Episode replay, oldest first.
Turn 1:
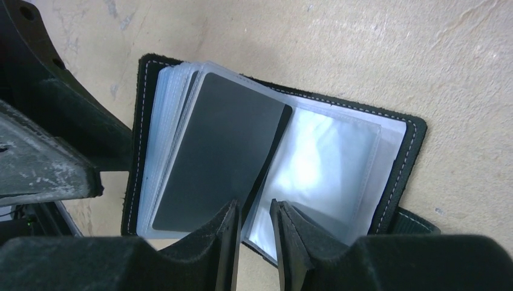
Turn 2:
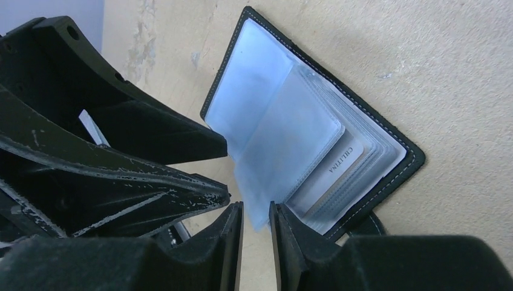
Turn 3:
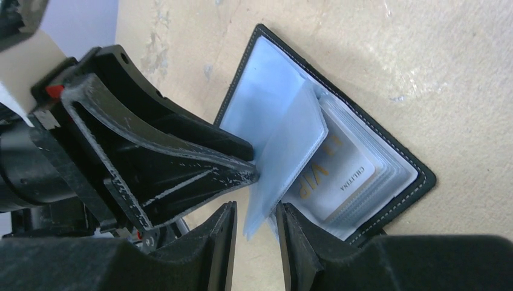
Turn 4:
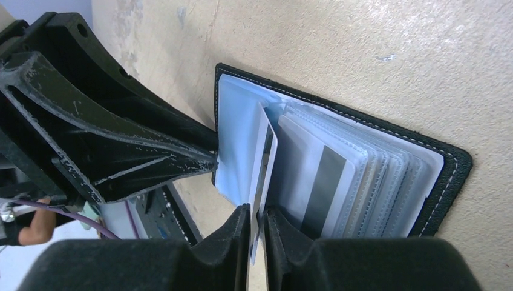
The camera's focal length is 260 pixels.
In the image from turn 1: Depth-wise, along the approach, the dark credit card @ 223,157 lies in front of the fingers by 15mm.
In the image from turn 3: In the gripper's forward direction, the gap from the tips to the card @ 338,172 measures 16mm.
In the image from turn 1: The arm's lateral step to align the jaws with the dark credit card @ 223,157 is 17mm left.
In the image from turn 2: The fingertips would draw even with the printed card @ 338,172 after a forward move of 8mm.
